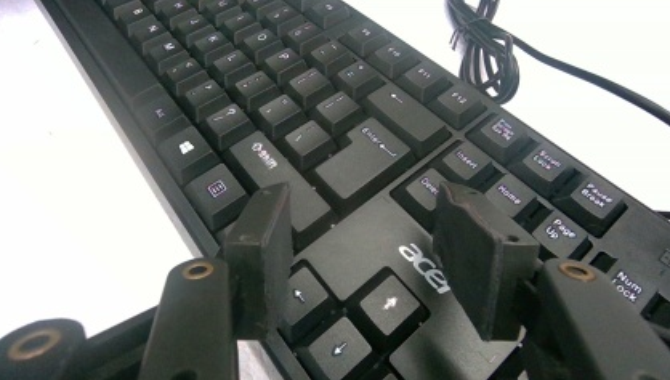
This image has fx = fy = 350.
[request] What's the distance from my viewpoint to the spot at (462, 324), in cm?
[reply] 10.2
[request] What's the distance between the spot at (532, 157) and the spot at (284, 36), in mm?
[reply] 122
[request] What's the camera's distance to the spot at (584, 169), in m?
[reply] 0.127
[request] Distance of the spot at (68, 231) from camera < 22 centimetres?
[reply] yep
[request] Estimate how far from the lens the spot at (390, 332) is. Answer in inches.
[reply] 3.9
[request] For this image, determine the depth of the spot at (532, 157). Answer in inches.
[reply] 5.0
